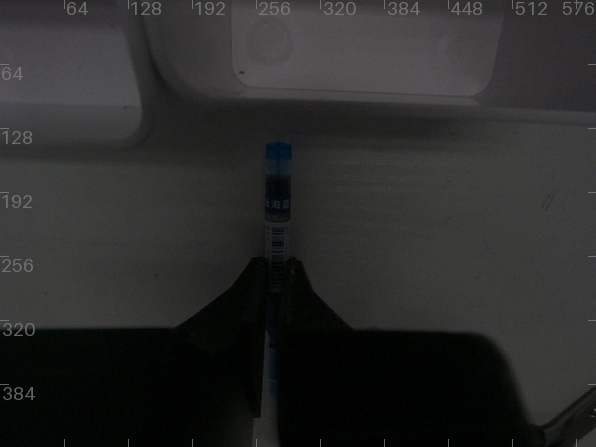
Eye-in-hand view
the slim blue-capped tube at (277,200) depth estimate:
133 millimetres
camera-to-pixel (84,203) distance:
142 millimetres
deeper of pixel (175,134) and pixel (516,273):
pixel (516,273)
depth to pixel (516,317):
161 millimetres
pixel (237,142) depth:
133 millimetres
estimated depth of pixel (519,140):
133 millimetres
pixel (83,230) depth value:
146 millimetres
